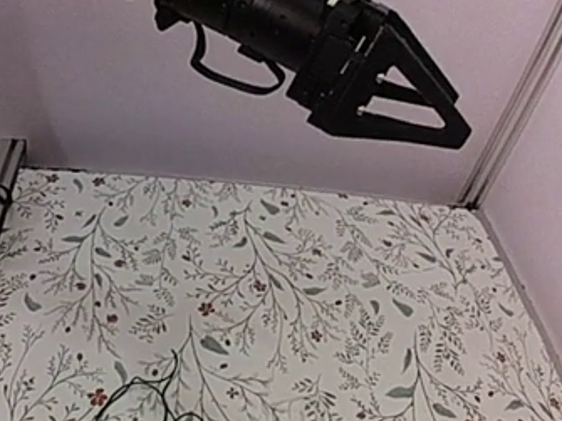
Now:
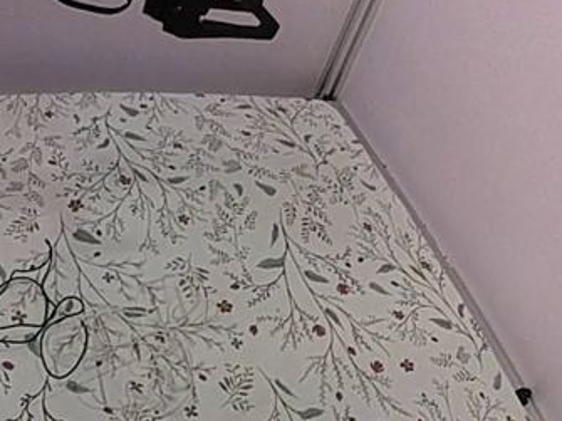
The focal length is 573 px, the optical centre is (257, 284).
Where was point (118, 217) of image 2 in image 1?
[249, 327]
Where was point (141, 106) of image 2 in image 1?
[282, 203]
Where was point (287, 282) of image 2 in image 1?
[414, 415]
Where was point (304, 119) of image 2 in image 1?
[446, 231]
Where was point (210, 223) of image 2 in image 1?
[343, 343]
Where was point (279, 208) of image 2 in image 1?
[414, 331]
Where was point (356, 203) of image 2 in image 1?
[492, 330]
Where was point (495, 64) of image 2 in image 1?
out of view
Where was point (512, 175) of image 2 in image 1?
out of view
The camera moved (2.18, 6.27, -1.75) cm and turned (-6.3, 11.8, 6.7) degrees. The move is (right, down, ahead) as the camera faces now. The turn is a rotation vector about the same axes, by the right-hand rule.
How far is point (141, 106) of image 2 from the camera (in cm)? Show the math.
Same point in image 1: (282, 203)
Lens distortion: too large to triangulate
Estimated depth ≈ 77.8 cm
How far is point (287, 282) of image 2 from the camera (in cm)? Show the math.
Same point in image 1: (414, 415)
Lens distortion: too large to triangulate
Estimated depth ≈ 64.3 cm
